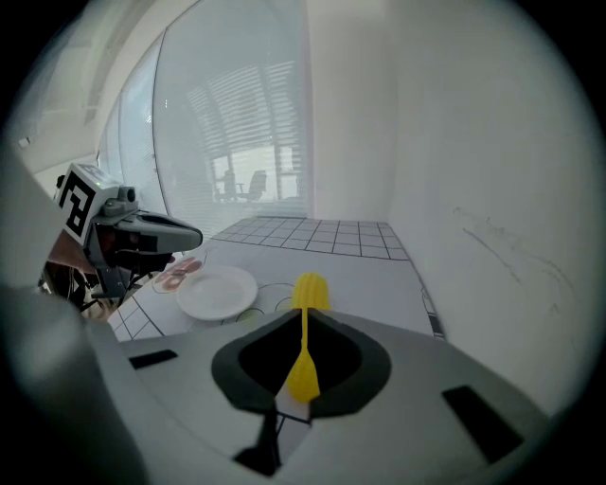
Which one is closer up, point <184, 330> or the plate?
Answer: Point <184, 330>
